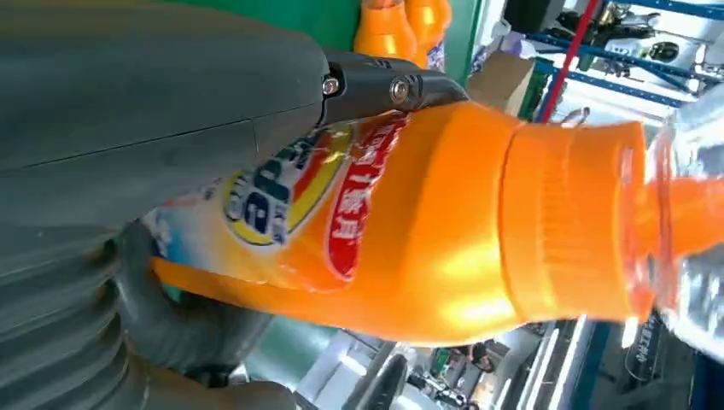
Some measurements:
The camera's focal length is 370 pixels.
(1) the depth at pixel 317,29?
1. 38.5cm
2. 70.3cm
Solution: 1
